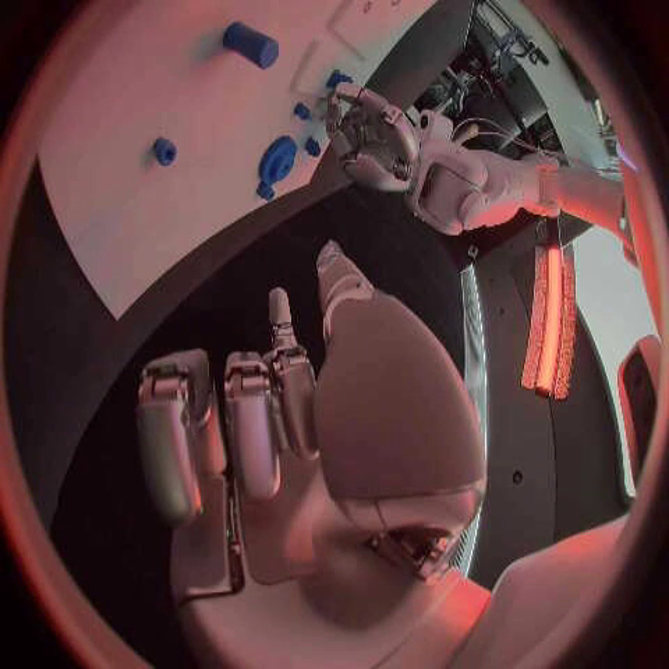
Depth estimate for point (279, 200), please. Answer: 322mm
Tell me the distance from the viewpoint to point (177, 233). Answer: 150mm
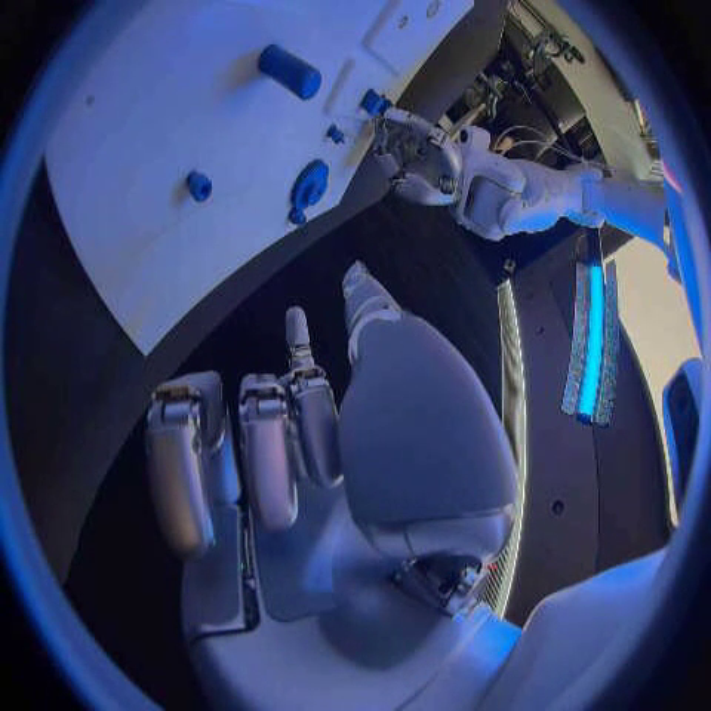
Depth estimate for point (222, 205), please. Answer: 128mm
Tell me the distance from the viewpoint to point (245, 200). Answer: 150mm
